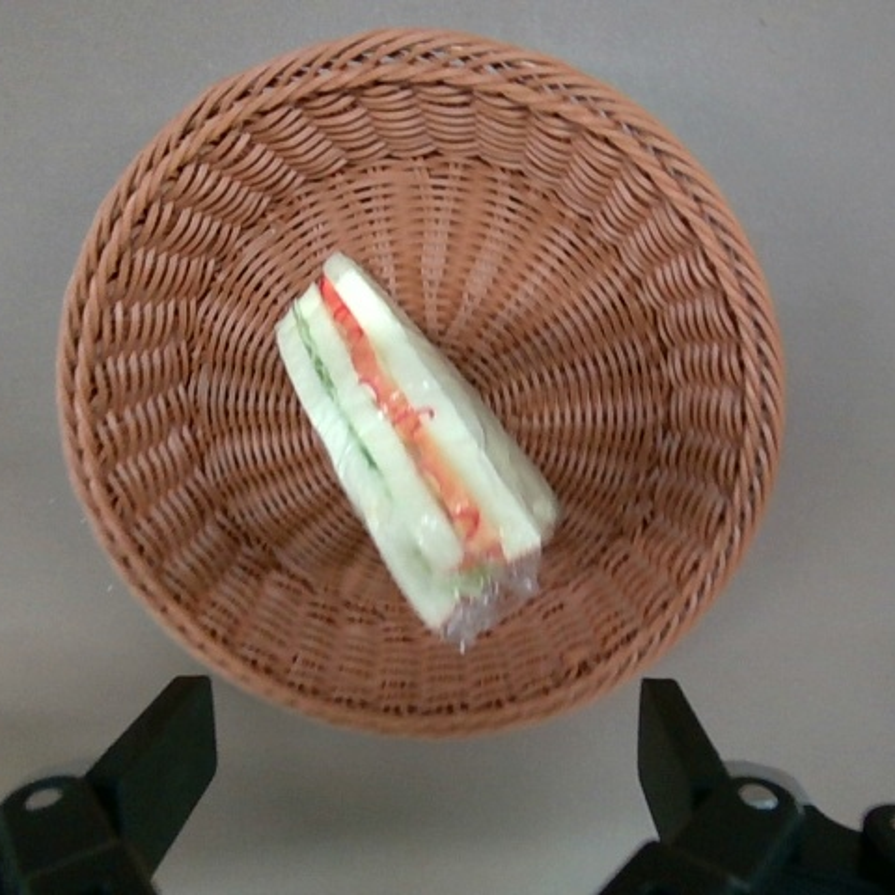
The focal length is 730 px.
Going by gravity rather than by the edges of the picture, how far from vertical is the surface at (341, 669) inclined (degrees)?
approximately 31°
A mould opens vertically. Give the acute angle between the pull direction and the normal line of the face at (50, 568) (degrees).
approximately 0°
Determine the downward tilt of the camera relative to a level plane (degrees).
approximately 73°
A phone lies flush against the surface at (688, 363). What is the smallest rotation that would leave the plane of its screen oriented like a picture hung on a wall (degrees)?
approximately 26°
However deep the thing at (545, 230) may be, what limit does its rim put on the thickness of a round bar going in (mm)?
approximately 273 millimetres
